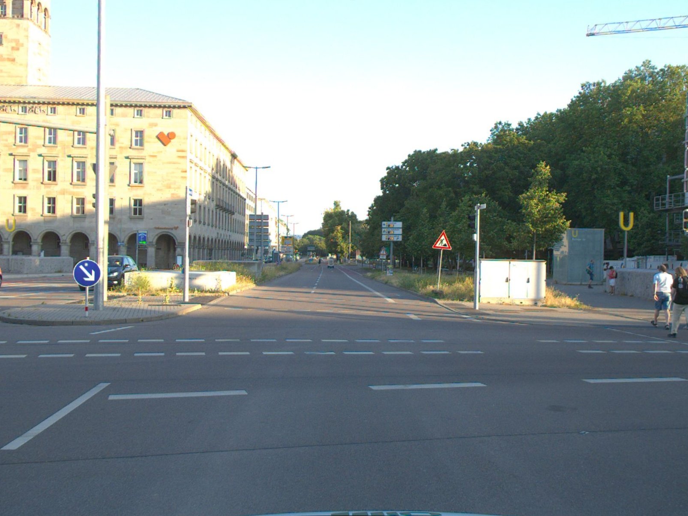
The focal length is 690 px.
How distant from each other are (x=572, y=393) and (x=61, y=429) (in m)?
5.87

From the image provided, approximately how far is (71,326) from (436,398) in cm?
1021

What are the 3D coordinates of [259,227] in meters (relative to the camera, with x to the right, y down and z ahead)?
(-7.73, -2.66, 63.80)

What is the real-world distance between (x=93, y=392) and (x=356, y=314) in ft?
46.5

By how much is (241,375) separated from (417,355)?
144 inches

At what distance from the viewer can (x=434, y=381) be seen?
30.8ft

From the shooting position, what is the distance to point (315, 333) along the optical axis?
15817 millimetres

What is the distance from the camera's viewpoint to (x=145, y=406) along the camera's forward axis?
7573 millimetres

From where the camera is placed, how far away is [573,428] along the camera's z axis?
6576mm

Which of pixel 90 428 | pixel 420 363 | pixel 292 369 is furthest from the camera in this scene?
pixel 420 363

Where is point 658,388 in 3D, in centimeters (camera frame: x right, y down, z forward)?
(409, 162, 900)

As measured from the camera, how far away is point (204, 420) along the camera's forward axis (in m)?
7.01

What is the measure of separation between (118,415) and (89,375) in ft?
9.27

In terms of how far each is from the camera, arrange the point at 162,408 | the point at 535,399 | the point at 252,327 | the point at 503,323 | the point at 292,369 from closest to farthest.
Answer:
1. the point at 162,408
2. the point at 535,399
3. the point at 292,369
4. the point at 252,327
5. the point at 503,323

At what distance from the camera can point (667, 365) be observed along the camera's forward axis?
1133 cm

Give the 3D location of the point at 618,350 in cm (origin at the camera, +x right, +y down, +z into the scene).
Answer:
(537, 172, 1352)

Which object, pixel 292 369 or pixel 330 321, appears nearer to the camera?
pixel 292 369

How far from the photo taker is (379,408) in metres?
7.55

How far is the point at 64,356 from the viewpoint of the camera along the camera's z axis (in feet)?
37.2

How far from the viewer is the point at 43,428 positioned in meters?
6.54

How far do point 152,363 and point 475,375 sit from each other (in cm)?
491

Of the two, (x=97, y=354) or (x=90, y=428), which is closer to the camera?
(x=90, y=428)

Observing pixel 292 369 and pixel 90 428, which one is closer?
pixel 90 428
